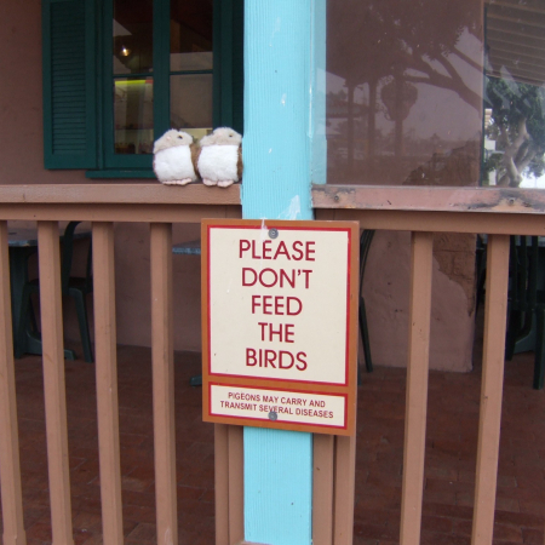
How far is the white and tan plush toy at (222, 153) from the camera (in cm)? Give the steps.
Endpoints: (222, 127), (222, 187)
True size ≈ 14.9 cm
Apparent size = 187 − 127 = 60 px
Focal length ≈ 610 px
Depth = focal length × true size ÷ apparent size = 610 × 14.9 ÷ 60 = 151.5 cm
